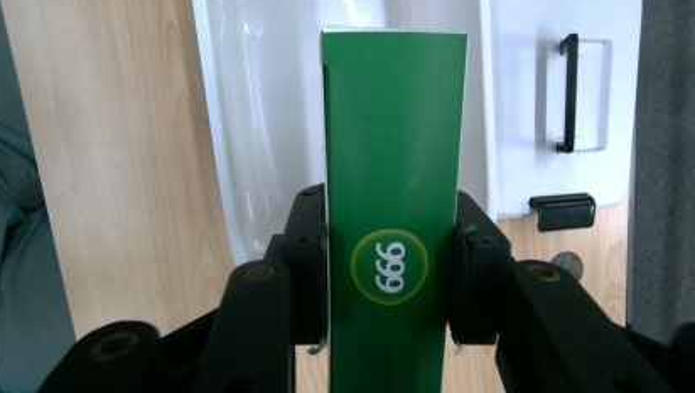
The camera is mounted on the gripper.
[request] Depth estimate for the green box, please. Report lengths in millimeters. No need to be exact.
[reply] 82
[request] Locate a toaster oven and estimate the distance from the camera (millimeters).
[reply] no toaster oven in view
[request] Tell me if the spot at pixel x=667, y=274 is farther away than the spot at pixel x=68, y=321.
[reply] yes
